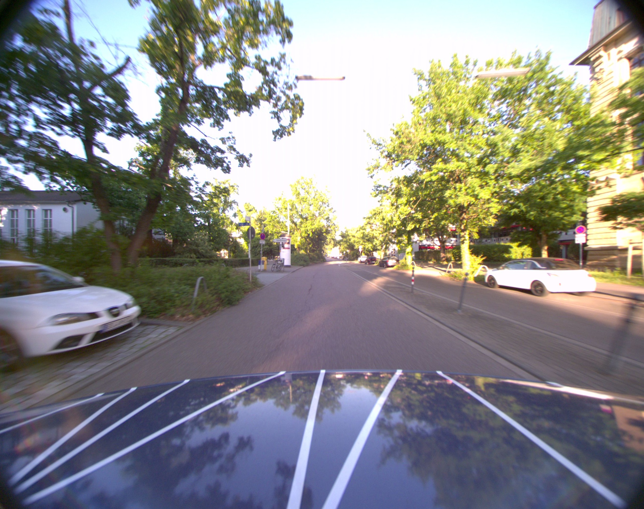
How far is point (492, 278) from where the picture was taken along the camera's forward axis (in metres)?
10.8

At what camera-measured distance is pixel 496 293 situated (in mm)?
10000

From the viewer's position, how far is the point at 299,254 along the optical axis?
37.8 metres

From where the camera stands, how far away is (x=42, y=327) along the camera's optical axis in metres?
3.03

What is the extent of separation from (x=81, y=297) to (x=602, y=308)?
44.1 feet

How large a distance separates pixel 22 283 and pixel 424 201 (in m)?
18.1

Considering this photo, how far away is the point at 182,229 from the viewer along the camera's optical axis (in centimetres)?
2671

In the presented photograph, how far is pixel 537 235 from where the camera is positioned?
53.0 feet

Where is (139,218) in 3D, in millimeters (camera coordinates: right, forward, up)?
(-6267, 7710, 1303)

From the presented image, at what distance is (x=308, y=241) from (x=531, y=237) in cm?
3800

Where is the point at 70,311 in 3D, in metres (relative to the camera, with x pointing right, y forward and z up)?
(-3.88, 3.47, -0.84)

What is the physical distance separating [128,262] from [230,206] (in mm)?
71451

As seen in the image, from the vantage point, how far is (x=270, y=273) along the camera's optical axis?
2008 cm

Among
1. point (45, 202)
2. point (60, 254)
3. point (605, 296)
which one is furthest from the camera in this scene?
point (45, 202)

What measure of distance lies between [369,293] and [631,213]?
42.5ft

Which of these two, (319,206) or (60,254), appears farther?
(319,206)

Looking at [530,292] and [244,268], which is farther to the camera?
[244,268]

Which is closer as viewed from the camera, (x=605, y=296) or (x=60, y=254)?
(x=60, y=254)

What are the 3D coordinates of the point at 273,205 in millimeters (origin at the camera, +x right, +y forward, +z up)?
(-8246, 37859, 8551)

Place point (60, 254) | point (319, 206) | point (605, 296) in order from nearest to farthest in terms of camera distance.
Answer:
point (60, 254)
point (605, 296)
point (319, 206)

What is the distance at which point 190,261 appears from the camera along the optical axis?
68.5 feet

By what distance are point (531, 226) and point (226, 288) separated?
2063cm

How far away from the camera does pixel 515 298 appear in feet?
29.3
